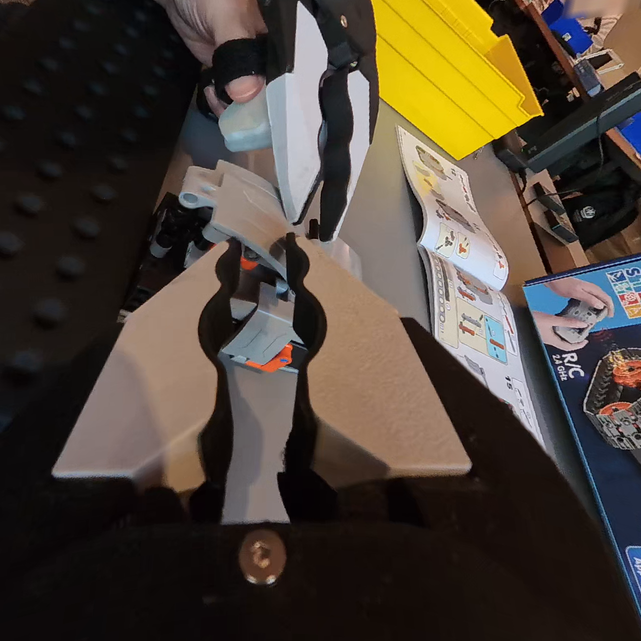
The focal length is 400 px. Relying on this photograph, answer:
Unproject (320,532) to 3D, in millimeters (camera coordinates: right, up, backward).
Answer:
(-1, -27, -56)

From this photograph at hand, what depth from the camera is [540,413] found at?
405 mm

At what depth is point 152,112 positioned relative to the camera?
208 mm

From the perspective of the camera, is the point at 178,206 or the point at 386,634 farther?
the point at 178,206

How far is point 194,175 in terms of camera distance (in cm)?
15.2

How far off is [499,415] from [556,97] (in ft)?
8.834

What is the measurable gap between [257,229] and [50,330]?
0.088 m

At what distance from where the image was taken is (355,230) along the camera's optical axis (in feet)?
1.081

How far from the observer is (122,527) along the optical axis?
0.199ft

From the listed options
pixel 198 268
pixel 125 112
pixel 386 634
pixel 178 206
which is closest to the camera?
pixel 386 634

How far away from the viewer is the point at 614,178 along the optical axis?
238.9cm

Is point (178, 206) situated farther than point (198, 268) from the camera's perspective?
Yes

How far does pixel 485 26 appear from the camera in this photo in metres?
0.566

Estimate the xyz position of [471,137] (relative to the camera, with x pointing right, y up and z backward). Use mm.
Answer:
(180, 233, -507)

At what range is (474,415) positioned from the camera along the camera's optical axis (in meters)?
0.079

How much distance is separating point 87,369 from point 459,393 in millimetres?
74
